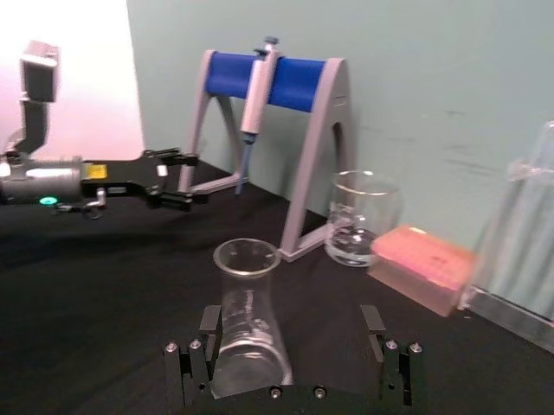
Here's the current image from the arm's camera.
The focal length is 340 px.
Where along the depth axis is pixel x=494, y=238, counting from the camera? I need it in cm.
~41.9 cm.

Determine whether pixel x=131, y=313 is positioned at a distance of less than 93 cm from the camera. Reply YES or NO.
YES.

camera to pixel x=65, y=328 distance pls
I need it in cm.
~35.5 cm.

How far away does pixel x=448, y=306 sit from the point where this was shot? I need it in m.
~0.393 m.

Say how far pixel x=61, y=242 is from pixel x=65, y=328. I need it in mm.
~190 mm.

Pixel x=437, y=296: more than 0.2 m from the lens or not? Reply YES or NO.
YES.

